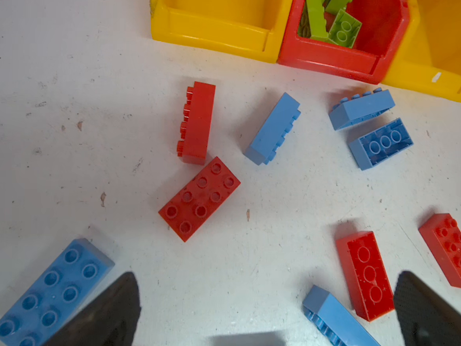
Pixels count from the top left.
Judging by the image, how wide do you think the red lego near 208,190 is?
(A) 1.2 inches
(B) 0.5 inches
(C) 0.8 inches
A
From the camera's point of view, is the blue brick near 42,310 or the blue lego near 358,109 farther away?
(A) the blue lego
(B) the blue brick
A
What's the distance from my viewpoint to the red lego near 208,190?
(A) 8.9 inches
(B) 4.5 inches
A
